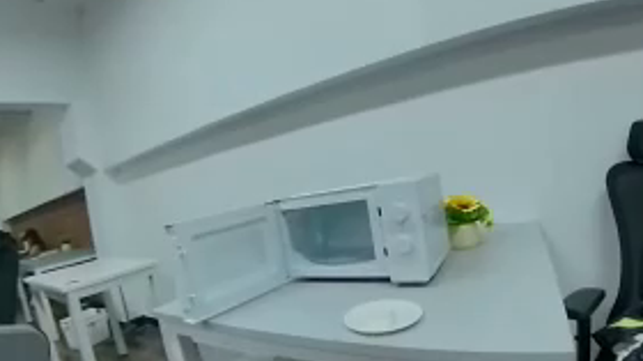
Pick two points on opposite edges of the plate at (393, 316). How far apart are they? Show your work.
Physical size ≈ 14.9 cm
Edges: (345, 317), (421, 317)
Size in pixels = 421 − 345 = 76 px
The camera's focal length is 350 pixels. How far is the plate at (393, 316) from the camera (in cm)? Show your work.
Depth = focal length × physical size ÷ size in pixels = 350 × 14.9 ÷ 76 = 68.6 cm
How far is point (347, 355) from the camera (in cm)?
60.1
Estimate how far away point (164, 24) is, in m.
2.153
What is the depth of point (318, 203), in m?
0.958
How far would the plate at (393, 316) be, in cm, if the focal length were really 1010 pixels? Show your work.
Depth = focal length × physical size ÷ size in pixels = 1010 × 14.9 ÷ 76 = 198.0 cm
